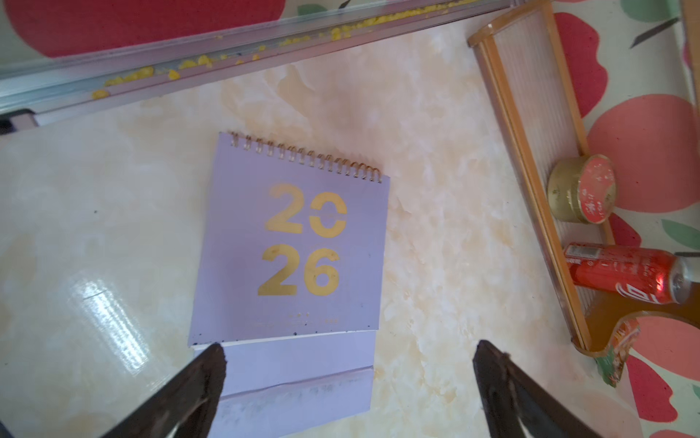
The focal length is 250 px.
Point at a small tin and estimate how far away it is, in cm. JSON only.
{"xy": [582, 186], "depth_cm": 35.0}
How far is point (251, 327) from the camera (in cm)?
17.7
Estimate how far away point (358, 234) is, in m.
0.223
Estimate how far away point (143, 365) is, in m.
0.157
